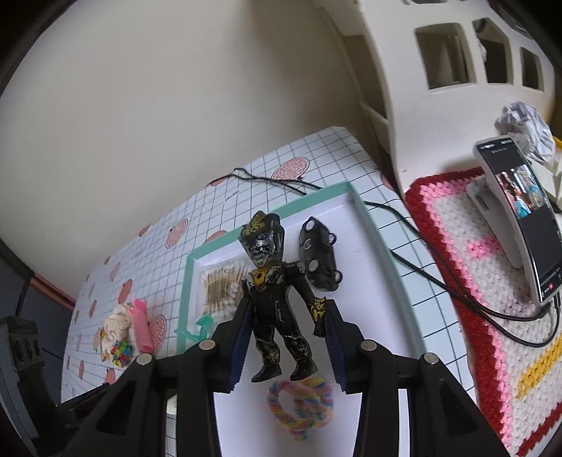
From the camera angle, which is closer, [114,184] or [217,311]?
[217,311]

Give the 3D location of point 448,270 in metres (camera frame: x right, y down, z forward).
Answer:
(0.143, 0.020, 0.148)

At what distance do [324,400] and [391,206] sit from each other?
0.198m

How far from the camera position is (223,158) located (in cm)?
46.9

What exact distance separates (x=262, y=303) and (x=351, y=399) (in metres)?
0.108

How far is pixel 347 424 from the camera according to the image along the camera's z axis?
11.9 centimetres

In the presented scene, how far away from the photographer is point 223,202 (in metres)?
0.368

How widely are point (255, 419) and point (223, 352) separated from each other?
0.444ft

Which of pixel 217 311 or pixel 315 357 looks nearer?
pixel 315 357

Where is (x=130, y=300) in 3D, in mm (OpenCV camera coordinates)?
(-321, 110, 359)

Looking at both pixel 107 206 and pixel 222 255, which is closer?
pixel 222 255

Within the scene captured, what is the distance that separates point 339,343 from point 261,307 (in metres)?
0.047

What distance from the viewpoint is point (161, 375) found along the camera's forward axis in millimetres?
61

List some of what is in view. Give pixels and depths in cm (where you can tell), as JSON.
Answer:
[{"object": "tray", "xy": [382, 313], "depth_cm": 15.5}, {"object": "crochet mat", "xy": [466, 267], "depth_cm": 14.5}, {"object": "phone", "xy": [520, 217]}]

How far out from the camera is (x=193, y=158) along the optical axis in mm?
458

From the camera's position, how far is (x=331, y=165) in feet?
0.956

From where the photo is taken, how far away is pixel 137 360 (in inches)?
2.39

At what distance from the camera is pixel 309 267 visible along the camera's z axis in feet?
0.563
